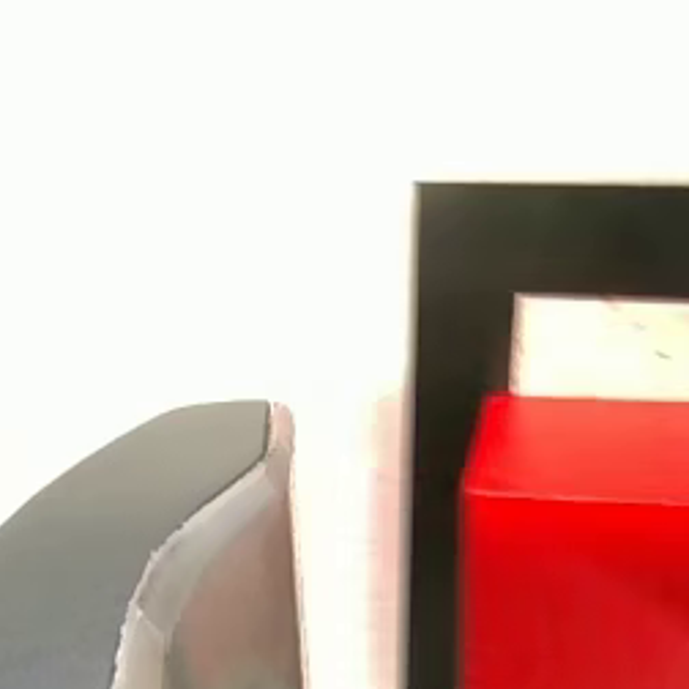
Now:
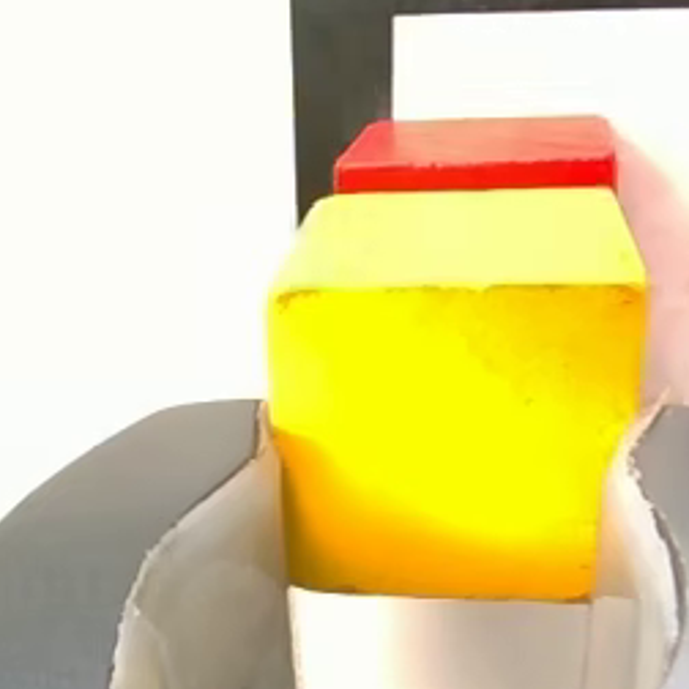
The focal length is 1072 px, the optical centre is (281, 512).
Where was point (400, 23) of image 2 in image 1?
[523, 303]
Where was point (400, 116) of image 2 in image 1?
[522, 391]
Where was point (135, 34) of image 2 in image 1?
[245, 297]
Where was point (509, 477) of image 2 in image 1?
out of view
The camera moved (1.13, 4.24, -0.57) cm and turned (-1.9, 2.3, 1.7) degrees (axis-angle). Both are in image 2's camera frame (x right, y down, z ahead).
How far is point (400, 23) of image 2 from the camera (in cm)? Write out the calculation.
Match in image 1: (523, 303)
Lens distortion: small
Corrected for the turn = (523, 303) rotated by (1.9, -2.3, -1.7) degrees = (473, 261)
Disparity in y = 261 − 23 = 238 px
Pixels from centre = 261 − 512 = -251 px
Depth = (focal length × move down − pixels from centre × move ahead) / disparity = (1072 × 4.24 − (-251) × (-0.57)) / 238 = (4545.28 − 143.07) / 238 = 4402.21 / 238 = 18.5 cm
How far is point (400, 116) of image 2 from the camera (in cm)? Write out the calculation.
Match in image 1: (522, 391)
Lens distortion: small
Corrected for the turn = (522, 391) rotated by (1.9, -2.3, -1.7) degrees = (474, 350)
Disparity in y = 350 − 116 = 234 px
Pixels from centre = 350 − 512 = -162 px
Depth = (focal length × move down − pixels from centre × move ahead) / disparity = (1072 × 4.24 − (-162) × (-0.57)) / 234 = (4545.28 − 92.34) / 234 = 4452.94 / 234 = 19.0 cm
